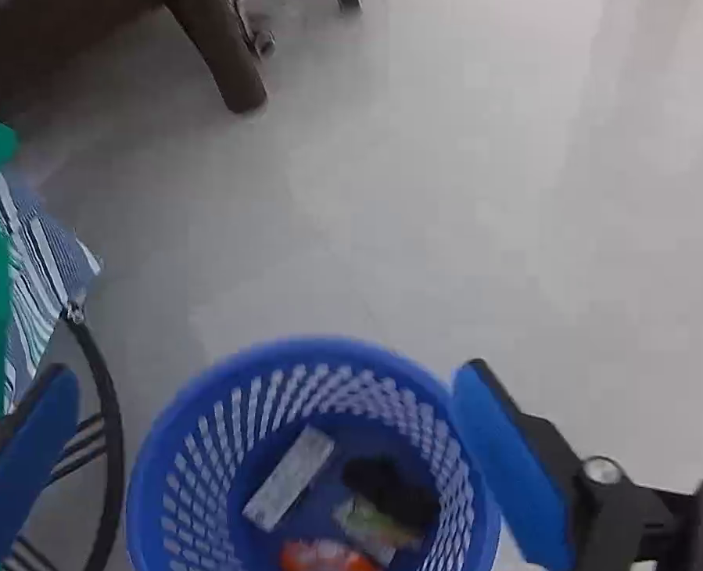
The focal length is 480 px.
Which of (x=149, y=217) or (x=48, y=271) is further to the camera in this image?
(x=149, y=217)

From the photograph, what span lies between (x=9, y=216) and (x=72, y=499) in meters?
0.373

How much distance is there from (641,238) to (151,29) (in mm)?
1049

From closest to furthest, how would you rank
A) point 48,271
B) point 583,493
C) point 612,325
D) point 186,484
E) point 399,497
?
point 583,493 → point 186,484 → point 399,497 → point 48,271 → point 612,325

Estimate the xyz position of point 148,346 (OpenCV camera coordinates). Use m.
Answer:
(-0.264, 0.084, 0.593)

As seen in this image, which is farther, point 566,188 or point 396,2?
point 396,2

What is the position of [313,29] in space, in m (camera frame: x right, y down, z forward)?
(-0.058, -0.493, 0.838)

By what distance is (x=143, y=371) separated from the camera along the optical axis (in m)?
0.578

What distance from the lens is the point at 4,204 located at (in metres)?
0.410

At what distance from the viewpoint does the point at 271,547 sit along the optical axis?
17.12 inches

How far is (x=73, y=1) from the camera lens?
670 mm

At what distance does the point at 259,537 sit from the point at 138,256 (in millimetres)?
432

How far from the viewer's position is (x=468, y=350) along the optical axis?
566mm

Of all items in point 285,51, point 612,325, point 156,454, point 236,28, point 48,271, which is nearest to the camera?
point 156,454

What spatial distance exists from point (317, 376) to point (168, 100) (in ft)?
2.171

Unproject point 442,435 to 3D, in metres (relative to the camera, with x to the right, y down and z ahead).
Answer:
(0.071, 0.111, 0.344)

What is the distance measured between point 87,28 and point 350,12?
52.7 cm

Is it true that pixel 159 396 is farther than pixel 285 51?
No

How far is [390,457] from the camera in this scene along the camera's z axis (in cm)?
45.3

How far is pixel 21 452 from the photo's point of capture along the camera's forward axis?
7.3cm

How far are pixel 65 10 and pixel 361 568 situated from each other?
99.1 cm

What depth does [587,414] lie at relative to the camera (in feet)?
1.700

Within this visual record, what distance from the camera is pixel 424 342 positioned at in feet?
1.884
